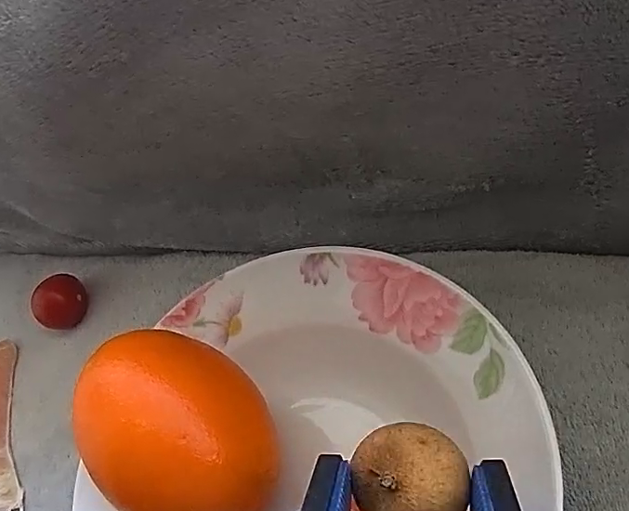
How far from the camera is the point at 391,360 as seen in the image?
0.615 feet

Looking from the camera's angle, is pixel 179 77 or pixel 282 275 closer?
pixel 179 77

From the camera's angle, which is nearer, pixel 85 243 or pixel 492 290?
pixel 492 290

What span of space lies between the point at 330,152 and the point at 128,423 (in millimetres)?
110

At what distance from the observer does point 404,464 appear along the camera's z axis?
110mm

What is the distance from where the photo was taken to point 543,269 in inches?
7.79

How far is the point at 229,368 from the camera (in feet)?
0.590

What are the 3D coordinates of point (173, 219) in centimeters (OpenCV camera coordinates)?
(-6.5, -1.7, 25.9)

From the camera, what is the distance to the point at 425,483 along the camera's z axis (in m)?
0.107

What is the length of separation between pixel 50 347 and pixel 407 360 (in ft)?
0.718

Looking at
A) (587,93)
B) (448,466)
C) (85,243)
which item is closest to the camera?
(448,466)

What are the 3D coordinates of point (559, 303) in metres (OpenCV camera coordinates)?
(0.086, 0.016, 0.188)

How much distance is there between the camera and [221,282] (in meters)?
0.220

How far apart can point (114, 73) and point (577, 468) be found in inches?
7.61

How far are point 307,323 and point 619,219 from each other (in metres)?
0.116

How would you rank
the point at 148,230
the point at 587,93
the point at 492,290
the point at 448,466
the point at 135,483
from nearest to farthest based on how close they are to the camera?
1. the point at 448,466
2. the point at 587,93
3. the point at 135,483
4. the point at 492,290
5. the point at 148,230

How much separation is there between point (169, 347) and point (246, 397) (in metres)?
0.029

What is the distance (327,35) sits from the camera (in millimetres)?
146

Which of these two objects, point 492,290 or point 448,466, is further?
point 492,290

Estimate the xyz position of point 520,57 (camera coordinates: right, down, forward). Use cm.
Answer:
(4.9, -5.1, 13.1)

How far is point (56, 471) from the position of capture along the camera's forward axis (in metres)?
0.252

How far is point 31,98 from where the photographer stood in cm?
18.2

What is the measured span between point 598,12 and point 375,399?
13.9 centimetres
